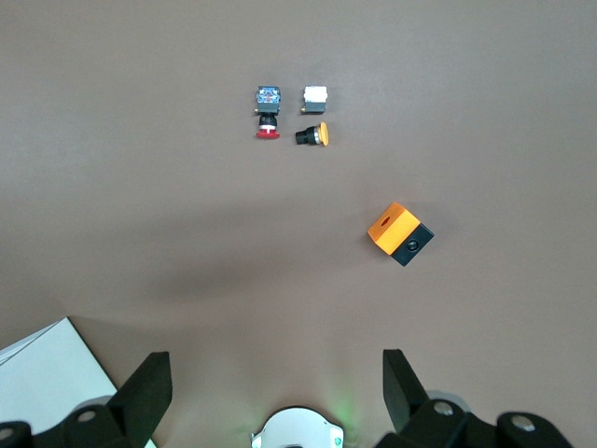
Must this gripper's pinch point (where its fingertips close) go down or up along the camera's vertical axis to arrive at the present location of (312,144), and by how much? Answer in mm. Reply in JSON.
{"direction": "up", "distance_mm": 196}

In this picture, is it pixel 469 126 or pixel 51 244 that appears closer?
pixel 469 126

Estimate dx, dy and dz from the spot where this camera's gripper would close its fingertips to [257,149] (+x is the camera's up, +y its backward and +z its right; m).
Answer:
(0.188, -0.449, -0.062)

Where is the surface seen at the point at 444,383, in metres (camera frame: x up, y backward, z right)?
(-0.314, -0.714, 0.287)

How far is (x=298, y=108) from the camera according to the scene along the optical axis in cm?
59.7

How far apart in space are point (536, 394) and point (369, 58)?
723 millimetres

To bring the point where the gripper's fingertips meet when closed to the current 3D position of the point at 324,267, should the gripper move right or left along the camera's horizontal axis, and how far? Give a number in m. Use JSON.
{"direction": "right", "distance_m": 0.054}

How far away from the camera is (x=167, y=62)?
58.1 centimetres

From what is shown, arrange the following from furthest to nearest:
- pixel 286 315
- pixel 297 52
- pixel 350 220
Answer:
pixel 286 315 > pixel 350 220 > pixel 297 52

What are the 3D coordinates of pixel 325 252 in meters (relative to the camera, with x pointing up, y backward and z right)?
(-0.049, -0.653, 0.044)

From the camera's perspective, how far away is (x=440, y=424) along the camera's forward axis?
0.098m

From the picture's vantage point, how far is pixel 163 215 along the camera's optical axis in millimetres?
638

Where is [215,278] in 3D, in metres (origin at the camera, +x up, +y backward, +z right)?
(-0.098, -0.665, -0.156)

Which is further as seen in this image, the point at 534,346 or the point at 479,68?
the point at 534,346

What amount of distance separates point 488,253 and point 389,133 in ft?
0.936

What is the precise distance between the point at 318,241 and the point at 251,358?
0.271m

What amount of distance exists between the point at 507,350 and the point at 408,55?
22.78 inches

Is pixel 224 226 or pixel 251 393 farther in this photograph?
pixel 251 393

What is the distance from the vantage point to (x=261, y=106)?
1.870ft

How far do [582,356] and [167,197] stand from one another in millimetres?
844

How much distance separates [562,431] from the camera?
0.739 metres

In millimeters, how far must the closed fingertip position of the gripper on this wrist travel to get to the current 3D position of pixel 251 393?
629

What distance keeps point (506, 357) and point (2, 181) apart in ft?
3.233

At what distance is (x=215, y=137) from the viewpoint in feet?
1.993

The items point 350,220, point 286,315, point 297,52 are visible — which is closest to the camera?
point 297,52

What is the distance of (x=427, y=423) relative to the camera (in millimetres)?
98

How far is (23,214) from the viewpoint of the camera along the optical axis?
0.638m
